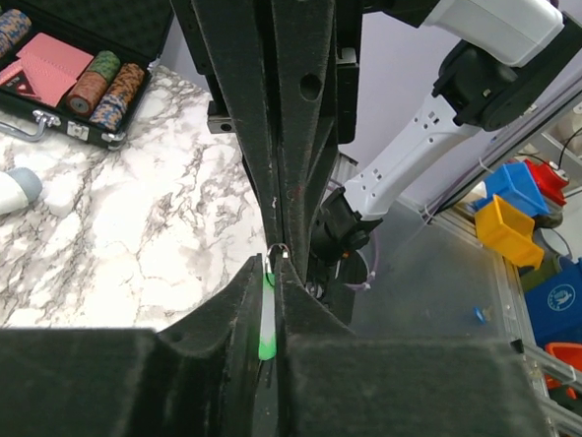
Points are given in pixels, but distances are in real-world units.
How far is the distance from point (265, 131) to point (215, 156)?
0.580 metres

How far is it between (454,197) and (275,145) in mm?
810

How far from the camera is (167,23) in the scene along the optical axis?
0.691 m

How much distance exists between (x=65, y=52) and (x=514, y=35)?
2.175ft

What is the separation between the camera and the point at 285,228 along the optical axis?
0.515 feet

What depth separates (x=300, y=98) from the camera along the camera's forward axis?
0.144 meters

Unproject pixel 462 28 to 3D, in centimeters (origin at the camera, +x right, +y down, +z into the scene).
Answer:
(13.5, -15.0, 30.3)

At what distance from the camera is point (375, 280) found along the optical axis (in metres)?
0.718

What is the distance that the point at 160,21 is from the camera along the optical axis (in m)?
0.686

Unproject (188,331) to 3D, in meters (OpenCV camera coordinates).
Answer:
(-0.021, 0.023, 0.079)

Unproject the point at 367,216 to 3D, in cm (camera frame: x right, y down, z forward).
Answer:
(11.1, -0.4, 56.3)

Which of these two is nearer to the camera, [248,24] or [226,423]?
[226,423]

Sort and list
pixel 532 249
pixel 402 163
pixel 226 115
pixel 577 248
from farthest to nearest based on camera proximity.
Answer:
pixel 577 248
pixel 532 249
pixel 402 163
pixel 226 115

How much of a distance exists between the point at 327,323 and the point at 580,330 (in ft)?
7.855

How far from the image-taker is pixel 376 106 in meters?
0.805

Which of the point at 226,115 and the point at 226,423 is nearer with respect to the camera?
the point at 226,423

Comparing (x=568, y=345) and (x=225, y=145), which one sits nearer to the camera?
(x=225, y=145)

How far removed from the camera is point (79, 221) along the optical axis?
20.09 inches

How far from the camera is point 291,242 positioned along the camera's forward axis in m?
0.157

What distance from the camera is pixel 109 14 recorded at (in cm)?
67.0

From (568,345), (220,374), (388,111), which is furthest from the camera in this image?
(568,345)

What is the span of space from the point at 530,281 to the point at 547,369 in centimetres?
189.8

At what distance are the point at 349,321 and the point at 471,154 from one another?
454mm
